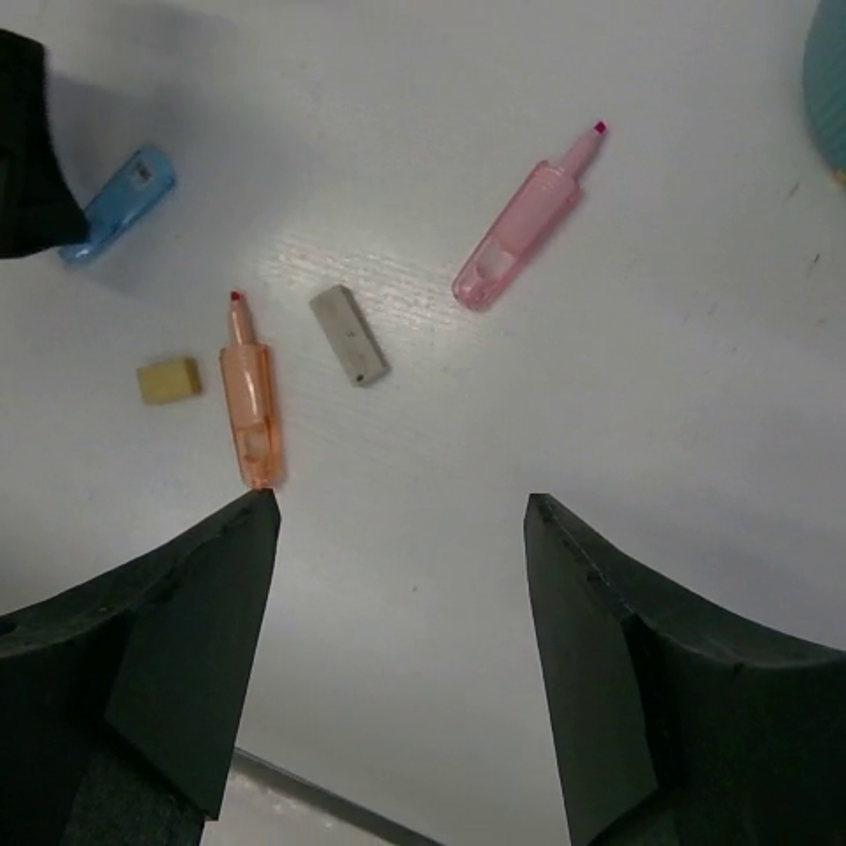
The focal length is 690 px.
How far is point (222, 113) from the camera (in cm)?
39.1
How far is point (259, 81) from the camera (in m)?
0.386
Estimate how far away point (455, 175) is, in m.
0.369
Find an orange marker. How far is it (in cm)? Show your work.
Pixel: (245, 360)
Edge pixels: (225, 392), (273, 386)
Size in the image = √((273 − 225)² + (392 − 386)²) = 48 px
Actual size ≈ 2.7 cm
Distance = focal length × actual size / size in the image = 690 × 2.7 / 48 = 38.8 cm
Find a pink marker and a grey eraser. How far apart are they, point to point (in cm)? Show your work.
Pink marker: at (547, 194), depth ≈ 35.2 cm
Grey eraser: at (335, 309), depth ≈ 37.8 cm
Gap in the image plane ≈ 12.4 cm
Depth gap = 37.8 − 35.2 = 2.6 cm
Distance = √(gap in the image plane² + depth gap²) = √(12.4² + 2.6²) = 12.7 cm
